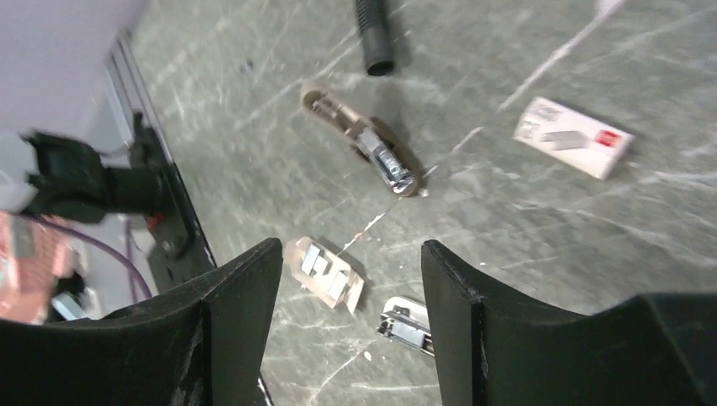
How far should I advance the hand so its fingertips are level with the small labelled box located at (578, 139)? 76 mm.
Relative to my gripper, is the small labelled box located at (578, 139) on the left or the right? Right.
